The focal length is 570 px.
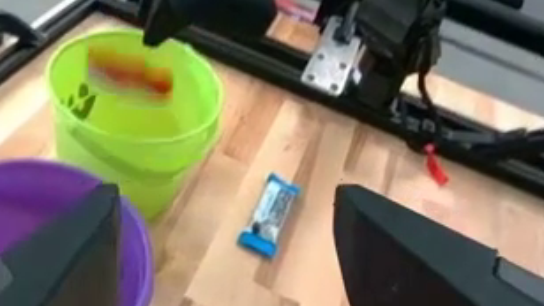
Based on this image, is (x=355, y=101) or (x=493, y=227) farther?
(x=355, y=101)

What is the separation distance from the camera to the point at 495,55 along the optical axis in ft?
9.676

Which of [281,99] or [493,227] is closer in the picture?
[493,227]

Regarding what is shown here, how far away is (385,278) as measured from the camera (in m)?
0.090

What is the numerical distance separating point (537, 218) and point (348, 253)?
63.6 cm

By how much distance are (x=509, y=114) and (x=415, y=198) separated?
251mm

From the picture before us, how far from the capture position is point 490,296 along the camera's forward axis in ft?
0.230

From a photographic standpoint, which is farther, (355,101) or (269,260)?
(355,101)

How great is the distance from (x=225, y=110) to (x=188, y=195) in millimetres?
141

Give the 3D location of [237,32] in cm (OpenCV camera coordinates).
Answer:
(-2.1, -7.1, 33.4)

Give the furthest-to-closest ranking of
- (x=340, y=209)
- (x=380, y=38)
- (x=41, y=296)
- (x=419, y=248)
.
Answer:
(x=380, y=38)
(x=340, y=209)
(x=419, y=248)
(x=41, y=296)

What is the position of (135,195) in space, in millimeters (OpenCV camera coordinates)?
(-111, 34, 456)

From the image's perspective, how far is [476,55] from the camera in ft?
9.574

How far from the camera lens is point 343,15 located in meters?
0.856

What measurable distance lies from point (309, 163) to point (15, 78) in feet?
1.079

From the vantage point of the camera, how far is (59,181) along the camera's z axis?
0.370m

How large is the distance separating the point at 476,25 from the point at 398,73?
37.0 cm

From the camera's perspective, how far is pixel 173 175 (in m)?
0.460

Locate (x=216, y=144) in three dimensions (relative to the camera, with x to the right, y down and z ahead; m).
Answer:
(-0.060, -0.010, 0.602)

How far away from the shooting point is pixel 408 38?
623 mm

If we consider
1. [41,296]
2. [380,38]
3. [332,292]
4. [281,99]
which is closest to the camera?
[41,296]

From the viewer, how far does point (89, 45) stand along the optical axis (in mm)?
480

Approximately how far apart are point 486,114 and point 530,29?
23.4 cm
